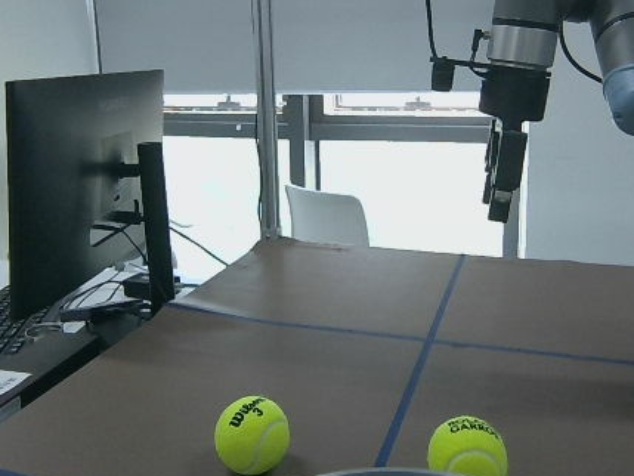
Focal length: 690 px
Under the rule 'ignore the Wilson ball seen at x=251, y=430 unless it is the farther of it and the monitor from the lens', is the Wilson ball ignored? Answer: yes
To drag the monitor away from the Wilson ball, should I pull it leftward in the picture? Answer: yes
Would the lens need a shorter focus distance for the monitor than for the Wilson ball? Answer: no
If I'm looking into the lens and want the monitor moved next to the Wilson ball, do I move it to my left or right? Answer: left
